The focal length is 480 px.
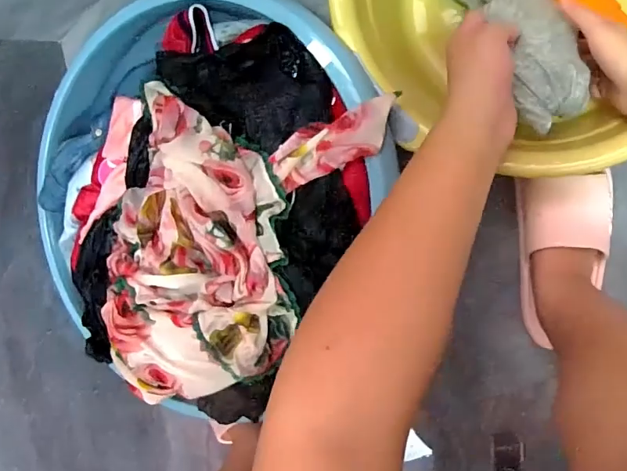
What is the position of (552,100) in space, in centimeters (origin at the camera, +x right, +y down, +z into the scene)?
(19.6, -11.9, 36.3)

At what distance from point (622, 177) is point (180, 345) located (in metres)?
0.514

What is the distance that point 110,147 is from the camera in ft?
1.581

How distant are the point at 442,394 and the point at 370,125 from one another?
0.444m

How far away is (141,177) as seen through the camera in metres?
0.475

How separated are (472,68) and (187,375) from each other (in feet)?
1.245

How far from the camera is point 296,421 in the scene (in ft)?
0.782

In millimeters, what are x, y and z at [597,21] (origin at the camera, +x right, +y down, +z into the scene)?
(223, -187, 325)

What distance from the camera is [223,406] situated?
19.79 inches

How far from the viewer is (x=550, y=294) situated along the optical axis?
426mm

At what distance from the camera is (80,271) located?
52.5cm

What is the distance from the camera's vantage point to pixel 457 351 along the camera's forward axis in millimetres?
657

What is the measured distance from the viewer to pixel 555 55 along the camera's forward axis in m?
0.337

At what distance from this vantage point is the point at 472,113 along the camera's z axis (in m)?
0.304

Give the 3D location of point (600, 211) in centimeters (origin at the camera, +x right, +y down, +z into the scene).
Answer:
(29.5, -2.8, 43.8)
